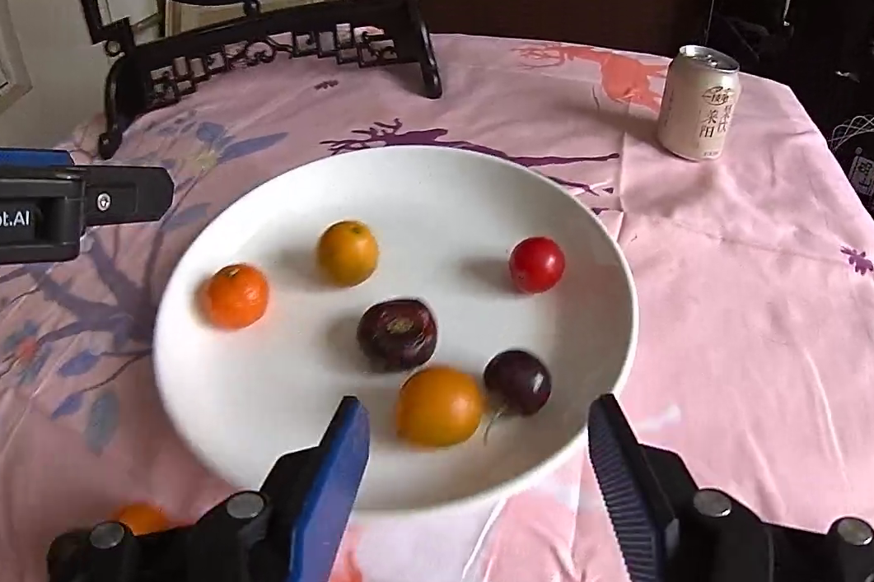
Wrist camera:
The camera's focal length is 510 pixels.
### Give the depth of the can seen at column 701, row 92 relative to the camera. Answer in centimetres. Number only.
36.2

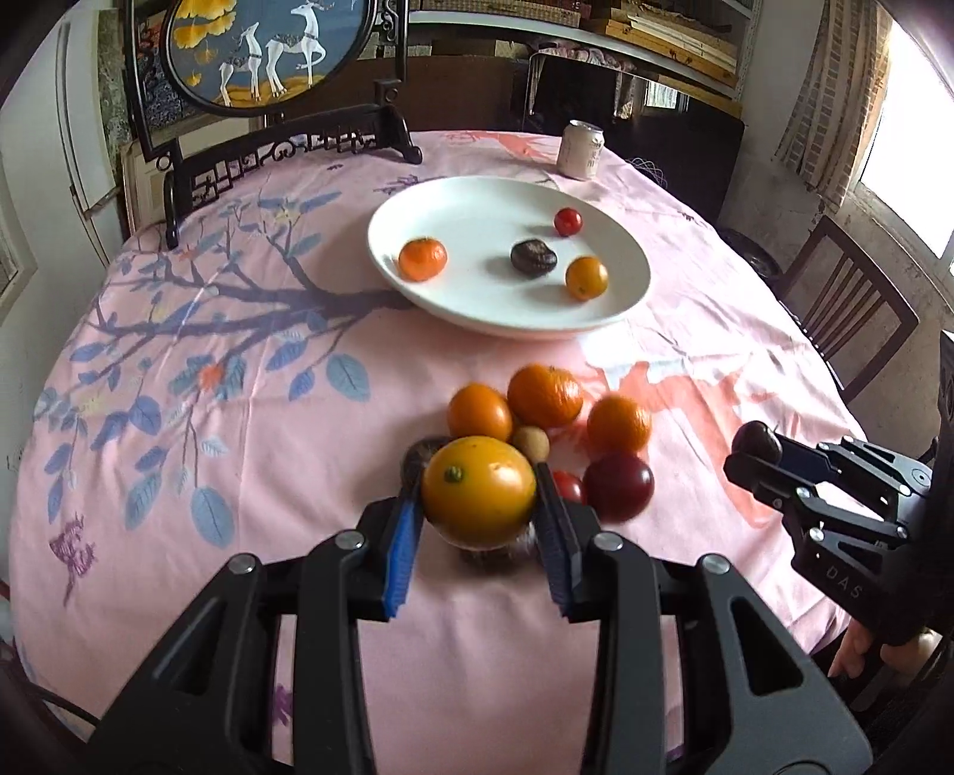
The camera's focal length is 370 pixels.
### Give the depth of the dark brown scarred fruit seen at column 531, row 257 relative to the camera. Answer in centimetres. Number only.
29.6

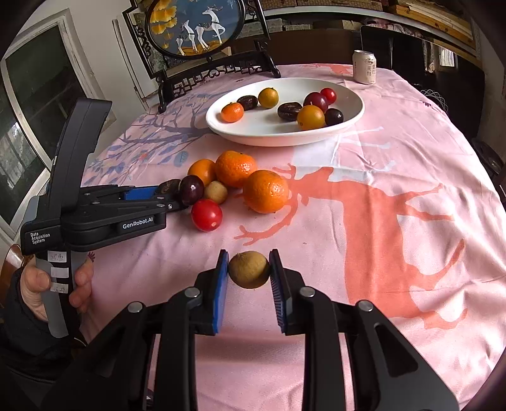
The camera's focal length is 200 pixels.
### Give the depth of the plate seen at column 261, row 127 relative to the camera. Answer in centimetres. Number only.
27.6

